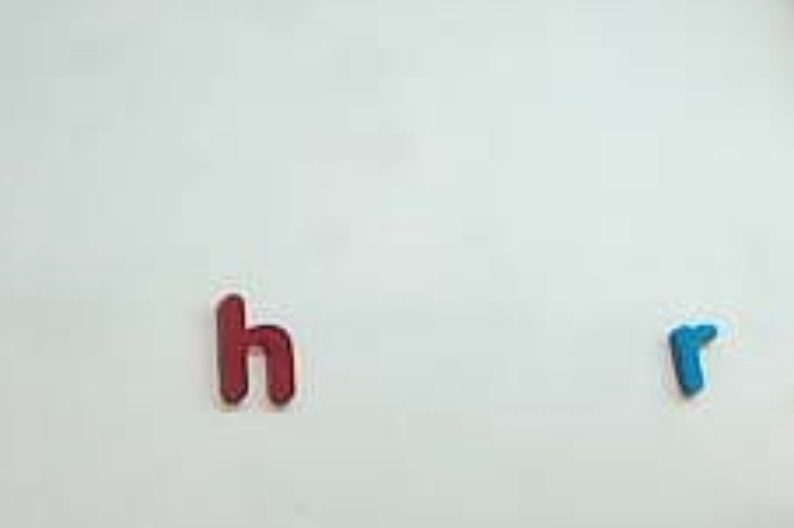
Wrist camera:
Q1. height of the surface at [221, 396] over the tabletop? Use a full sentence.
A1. Measured up from the tabletop, the surface at [221, 396] is at 0.0 cm.

